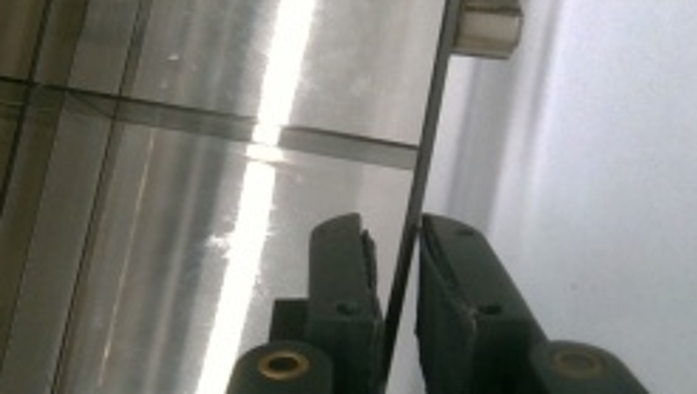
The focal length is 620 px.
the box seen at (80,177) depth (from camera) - 15.5 centimeters
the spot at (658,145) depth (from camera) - 13.6 centimeters
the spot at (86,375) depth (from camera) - 14.8 centimeters
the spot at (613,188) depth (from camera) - 13.7 centimeters
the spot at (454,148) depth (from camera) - 14.1 centimeters
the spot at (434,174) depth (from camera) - 13.7 centimeters
